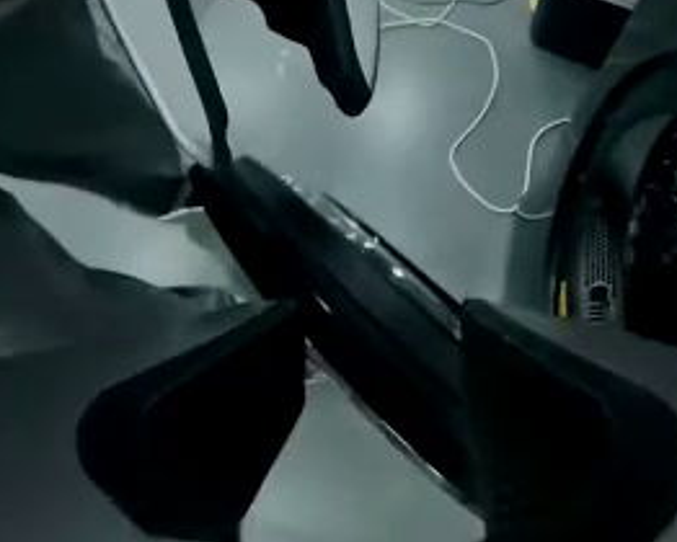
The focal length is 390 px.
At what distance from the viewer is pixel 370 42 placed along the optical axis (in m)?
0.138

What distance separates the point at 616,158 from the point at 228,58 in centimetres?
111.0

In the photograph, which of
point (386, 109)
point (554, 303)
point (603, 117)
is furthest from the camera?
point (386, 109)

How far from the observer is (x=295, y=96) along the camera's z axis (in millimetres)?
1011

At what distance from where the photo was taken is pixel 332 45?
139 mm

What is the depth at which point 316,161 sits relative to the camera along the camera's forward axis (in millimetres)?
958

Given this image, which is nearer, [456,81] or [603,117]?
[603,117]

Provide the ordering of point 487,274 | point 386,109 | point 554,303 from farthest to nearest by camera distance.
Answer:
point 386,109 → point 487,274 → point 554,303

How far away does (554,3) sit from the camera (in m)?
0.766

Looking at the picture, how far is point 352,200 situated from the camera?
926mm

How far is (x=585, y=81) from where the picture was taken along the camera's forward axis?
2.923 ft

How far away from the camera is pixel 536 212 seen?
2.781 ft

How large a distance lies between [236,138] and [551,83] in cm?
90.5

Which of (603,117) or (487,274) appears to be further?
(487,274)

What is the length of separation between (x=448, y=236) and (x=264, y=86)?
2.188ft

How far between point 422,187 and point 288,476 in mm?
719

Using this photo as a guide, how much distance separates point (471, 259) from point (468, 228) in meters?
0.072

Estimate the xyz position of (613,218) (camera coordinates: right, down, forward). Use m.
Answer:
(0.397, -0.051, 0.494)

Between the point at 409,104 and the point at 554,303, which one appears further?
the point at 409,104

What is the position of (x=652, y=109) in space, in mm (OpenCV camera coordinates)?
(328, -143, 307)

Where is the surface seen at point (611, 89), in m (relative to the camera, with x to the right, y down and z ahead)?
(0.340, -0.201, 0.376)

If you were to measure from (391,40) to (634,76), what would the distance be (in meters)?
0.859

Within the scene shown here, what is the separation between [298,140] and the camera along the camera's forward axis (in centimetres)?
98.0
